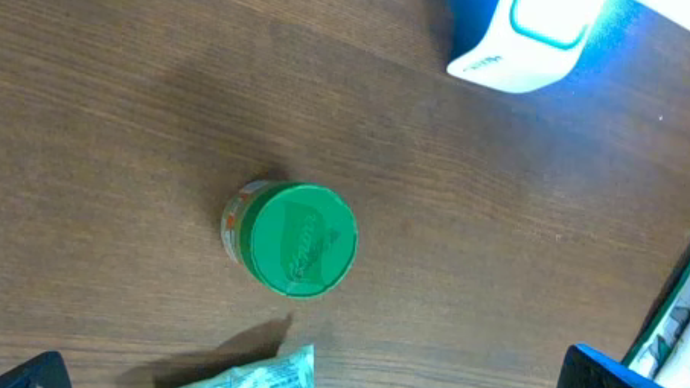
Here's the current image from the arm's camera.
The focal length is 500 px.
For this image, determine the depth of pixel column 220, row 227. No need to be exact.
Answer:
about 13 in
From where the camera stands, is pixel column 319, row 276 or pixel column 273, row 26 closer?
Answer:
pixel column 319, row 276
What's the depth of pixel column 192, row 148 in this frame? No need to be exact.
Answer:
about 13 in
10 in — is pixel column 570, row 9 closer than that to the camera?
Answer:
no
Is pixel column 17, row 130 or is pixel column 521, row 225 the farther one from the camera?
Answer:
pixel column 521, row 225
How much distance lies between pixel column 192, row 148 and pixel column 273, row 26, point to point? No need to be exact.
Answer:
about 4 in
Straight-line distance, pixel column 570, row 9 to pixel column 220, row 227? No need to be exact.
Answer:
about 12 in
